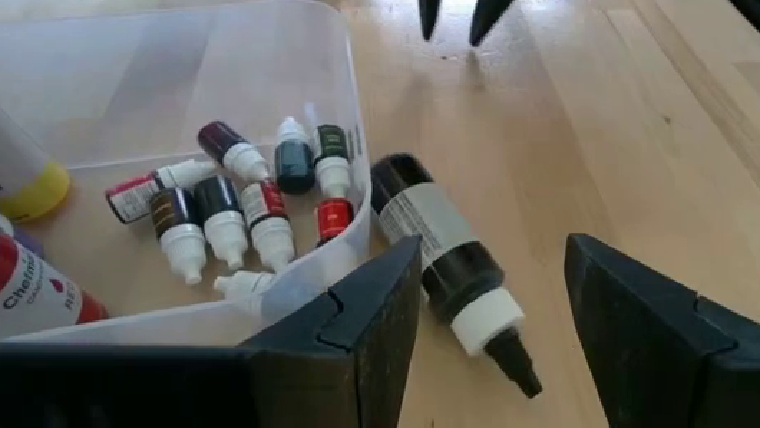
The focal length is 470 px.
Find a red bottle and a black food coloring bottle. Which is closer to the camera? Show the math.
Red bottle: at (30, 300), depth ≈ 15.4 cm
Black food coloring bottle: at (471, 303), depth ≈ 18.2 cm
Comparison: 15.4 < 18.2
Closer to the camera: red bottle
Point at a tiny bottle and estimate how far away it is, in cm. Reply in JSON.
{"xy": [129, 196], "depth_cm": 21.8}
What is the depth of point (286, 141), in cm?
24.5
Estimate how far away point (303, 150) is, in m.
0.244
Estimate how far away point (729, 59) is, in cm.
34.1
